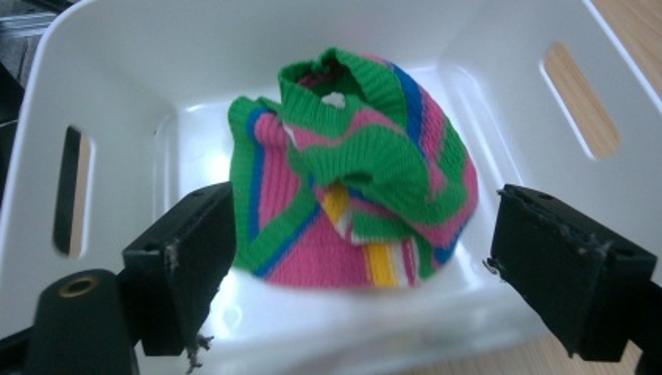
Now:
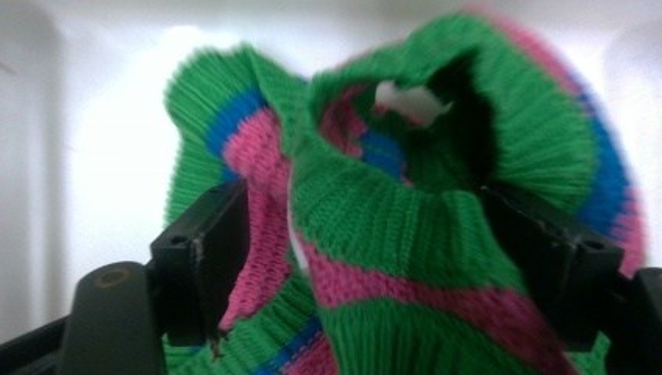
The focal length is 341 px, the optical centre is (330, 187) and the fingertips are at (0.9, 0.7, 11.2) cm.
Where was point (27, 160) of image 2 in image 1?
[163, 169]
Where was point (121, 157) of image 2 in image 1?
[207, 161]
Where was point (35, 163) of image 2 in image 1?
[166, 170]
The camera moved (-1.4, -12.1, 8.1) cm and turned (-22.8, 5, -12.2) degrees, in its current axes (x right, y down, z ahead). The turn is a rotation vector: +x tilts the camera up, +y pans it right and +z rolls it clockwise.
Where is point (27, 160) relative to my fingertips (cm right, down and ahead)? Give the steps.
Match in image 1: (163, 169)
Lens distortion: small
Without the rotation = (163, 169) rotated by (22.8, -5, 12.2) degrees = (123, -30)
Shift in y = -30 − 160 = -190 px
Pixels from centre = -30 − 187 = -217 px
Depth = (focal length × move down − pixels from centre × move ahead) / shift = (341 × (-12.1) − (-217) × 8.1) / (-190) = (-4126.1 − (-1757.7)) / (-190) = -2368.4 / (-190) = 12.5 cm
Right of the camera = (x − centre x) × depth / focal length = (27 − 330) × 12.5 / 341 = -11.1 cm
Down from the camera = (y − centre y) × depth / focal length = (160 − 187) × 12.5 / 341 = -1.0 cm
Offset = (right, down, depth) − fingertips = (-11.1, -1.0, 12.5) − (0.9, 0.7, 11.2) = (-12.0, -1.7, 1.3) cm
Would closing now pinch that exact spot? no
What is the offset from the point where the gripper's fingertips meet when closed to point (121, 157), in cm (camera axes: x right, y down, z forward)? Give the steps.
Match in image 1: (207, 161)
Lens distortion: small
Without the rotation = (207, 161) rotated by (22.8, -5, 12.2) degrees = (178, -27)
Shift in y = -27 − 157 = -184 px
Pixels from centre = -27 − 187 = -214 px
Depth = (focal length × move down − pixels from centre × move ahead) / shift = (341 × (-12.1) − (-214) × 8.1) / (-184) = (-4126.1 − (-1733.4)) / (-184) = -2392.7 / (-184) = 13.0 cm
Right of the camera = (x − centre x) × depth / focal length = (121 − 330) × 13.0 / 341 = -8.0 cm
Down from the camera = (y − centre y) × depth / focal length = (157 − 187) × 13.0 / 341 = -1.1 cm
Offset = (right, down, depth) − fingertips = (-8.0, -1.1, 13.0) − (0.9, 0.7, 11.2) = (-8.9, -1.8, 1.8) cm
Would closing now pinch that exact spot? no
